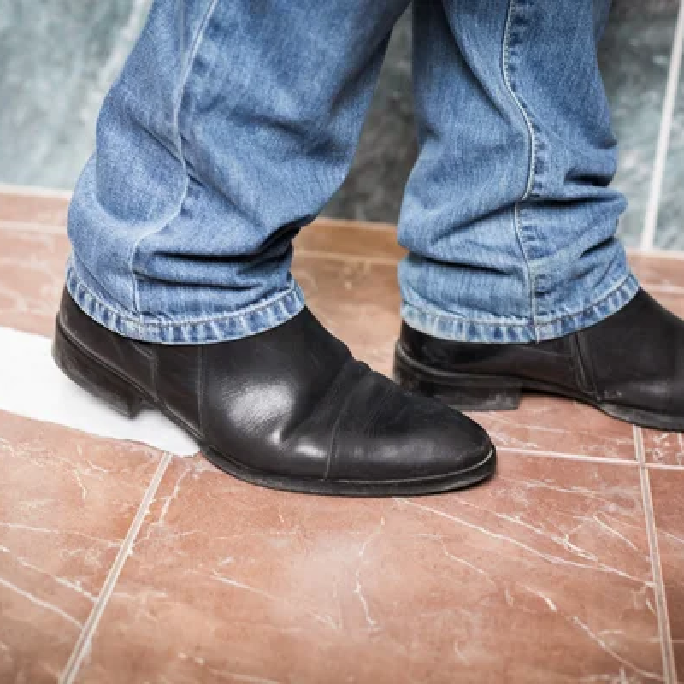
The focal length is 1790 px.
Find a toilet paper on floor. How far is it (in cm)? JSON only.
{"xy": [38, 389], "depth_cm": 122.3}
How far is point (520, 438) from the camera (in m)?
1.203
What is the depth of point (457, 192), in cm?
118.6
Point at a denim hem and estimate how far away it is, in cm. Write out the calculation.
Pixel: (190, 327)
Opposite edges: (77, 305), (293, 317)
Span in pixels = sqrt((293 - 77)**2 + (317 - 305)**2) = 216 px
Real span ~ 13.5 cm
Distance from the camera = focal length * real span / span in pixels = 1790 * 13.5 / 216 = 111.9 cm
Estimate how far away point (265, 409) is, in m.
1.112
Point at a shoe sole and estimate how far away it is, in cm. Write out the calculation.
Pixel: (139, 400)
Opposite edges: (53, 356), (477, 483)
Span in pixels = sqrt((477 - 53)**2 + (483 - 356)**2) = 443 px
Real span ~ 28.8 cm
Distance from the camera = focal length * real span / span in pixels = 1790 * 28.8 / 443 = 116.4 cm
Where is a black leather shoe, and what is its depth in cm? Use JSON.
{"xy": [628, 373], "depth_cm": 121.8}
